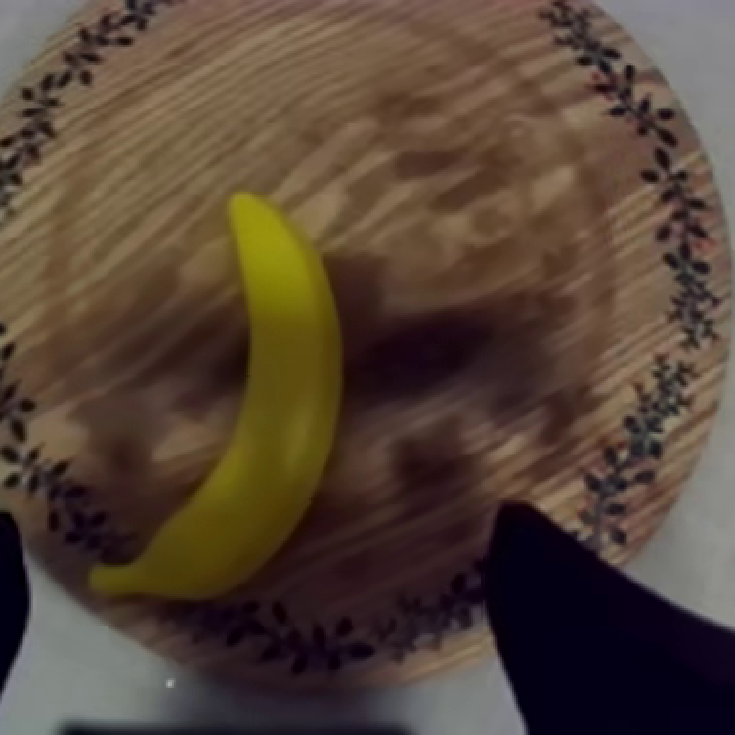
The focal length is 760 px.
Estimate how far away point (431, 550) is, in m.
0.248
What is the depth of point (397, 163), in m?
0.273
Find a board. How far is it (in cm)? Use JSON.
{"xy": [489, 235], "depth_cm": 26.5}
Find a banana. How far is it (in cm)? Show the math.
Pixel: (262, 421)
Endpoints: (178, 598), (310, 247)
Span in the image = √((310 − 178)² + (598 − 247)²) = 375 px
True span ≈ 12.1 cm
Depth = focal length × true span / span in the image = 760 × 12.1 / 375 = 24.5 cm
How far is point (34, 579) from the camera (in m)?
0.266
